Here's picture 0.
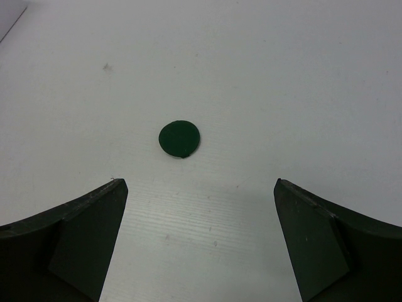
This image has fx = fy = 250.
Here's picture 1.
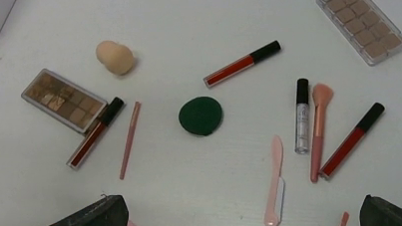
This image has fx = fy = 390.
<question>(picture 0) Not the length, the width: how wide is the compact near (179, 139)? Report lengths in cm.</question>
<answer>roughly 5.0 cm</answer>
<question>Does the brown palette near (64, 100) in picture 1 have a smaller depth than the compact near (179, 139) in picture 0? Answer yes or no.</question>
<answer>no</answer>
